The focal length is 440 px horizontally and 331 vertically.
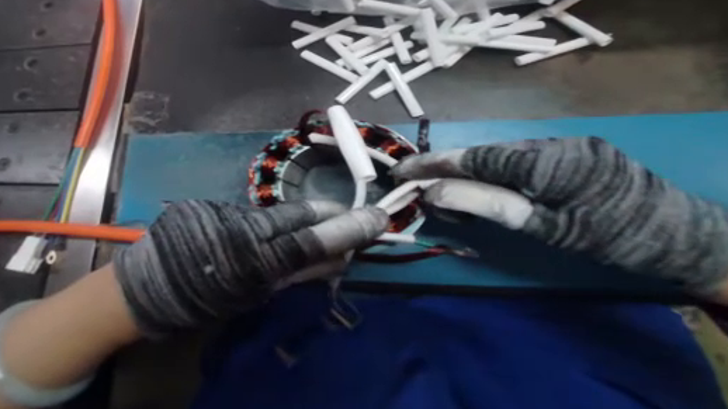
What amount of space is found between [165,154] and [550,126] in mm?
323

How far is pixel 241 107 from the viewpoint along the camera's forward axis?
1.244ft

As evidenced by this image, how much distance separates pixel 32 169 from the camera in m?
0.39

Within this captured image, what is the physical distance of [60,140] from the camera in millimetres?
389

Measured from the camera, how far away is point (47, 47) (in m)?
0.40

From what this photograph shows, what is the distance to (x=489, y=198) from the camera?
0.23 m

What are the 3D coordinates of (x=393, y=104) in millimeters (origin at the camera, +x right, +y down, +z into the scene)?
(25, -115, 379)

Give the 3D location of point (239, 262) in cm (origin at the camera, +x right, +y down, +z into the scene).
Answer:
(-6.3, 3.7, 22.5)

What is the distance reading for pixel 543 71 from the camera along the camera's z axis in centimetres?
38.0

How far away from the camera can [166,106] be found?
0.38 meters

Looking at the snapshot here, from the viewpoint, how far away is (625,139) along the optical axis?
14.60 inches

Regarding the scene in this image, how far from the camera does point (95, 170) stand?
1.251 feet

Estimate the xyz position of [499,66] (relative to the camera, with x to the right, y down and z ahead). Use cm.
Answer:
(11.4, -15.7, 37.9)
